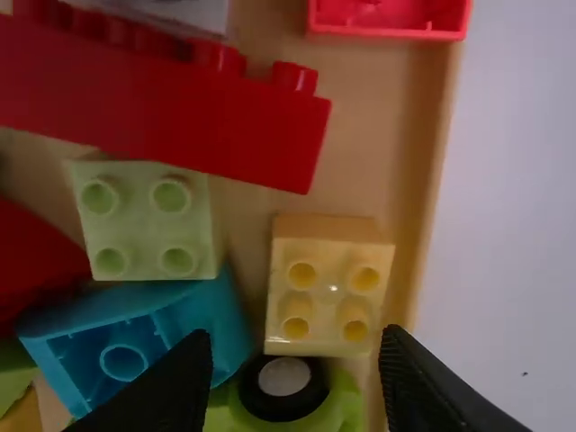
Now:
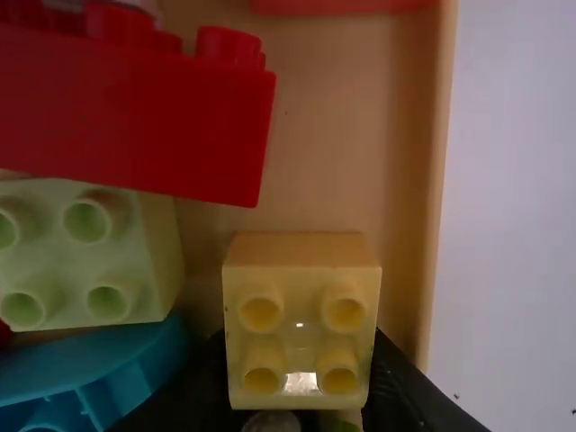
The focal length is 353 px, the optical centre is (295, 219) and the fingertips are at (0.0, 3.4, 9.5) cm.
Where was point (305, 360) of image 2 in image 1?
[328, 314]
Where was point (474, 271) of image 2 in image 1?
[459, 257]
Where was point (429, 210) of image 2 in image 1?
[428, 205]
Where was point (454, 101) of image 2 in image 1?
[454, 122]
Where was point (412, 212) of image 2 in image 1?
[414, 206]
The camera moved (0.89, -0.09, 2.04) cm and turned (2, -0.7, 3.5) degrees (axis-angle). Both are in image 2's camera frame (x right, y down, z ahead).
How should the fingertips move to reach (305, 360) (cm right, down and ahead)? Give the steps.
In image 1: (328, 314)
Lens distortion: small
Without the rotation = (328, 314) rotated by (-2, 0.7, -3.5) degrees = (339, 325)
Shift in y = 325 - 360 = -35 px
Pixels from centre = 325 - 219 = 106 px
Depth = (focal length * move down - pixels from centre * move ahead) / shift = (353 * (-0.09) - 106 * 2.04) / (-35) = (-31.77 - 216.24) / (-35) = -248.01 / (-35) = 7.1 cm
Right of the camera = (x - centre x) * depth / focal length = (305 - 295) * 7.1 / 353 = 0.2 cm
Down from the camera = (y - centre y) * depth / focal length = (360 - 219) * 7.1 / 353 = 2.8 cm
Offset = (right, down, depth) - fingertips = (0.2, 2.8, 7.1) - (0.0, 3.4, 9.5) = (0.2, -0.6, -2.4) cm
Is that point where the fingertips would close? maybe
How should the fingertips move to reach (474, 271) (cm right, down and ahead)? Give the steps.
In image 1: (459, 257)
Lens distortion: small
Without the rotation = (459, 257) rotated by (-2, 0.7, -3.5) degrees = (467, 259)
Shift in y = 259 - 271 = -12 px
Pixels from centre = 259 - 219 = 40 px
Depth = (focal length * move down - pixels from centre * move ahead) / shift = (353 * (-0.09) - 40 * 2.04) / (-12) = (-31.77 - 81.6) / (-12) = -113.37 / (-12) = 9.4 cm
Right of the camera = (x - centre x) * depth / focal length = (474 - 295) * 9.4 / 353 = 4.8 cm
Down from the camera = (y - centre y) * depth / focal length = (271 - 219) * 9.4 / 353 = 1.4 cm
Offset = (right, down, depth) - fingertips = (4.8, 1.4, 9.4) - (0.0, 3.4, 9.5) = (4.8, -2.0, -0.1) cm
Is that point where the fingertips would close? no
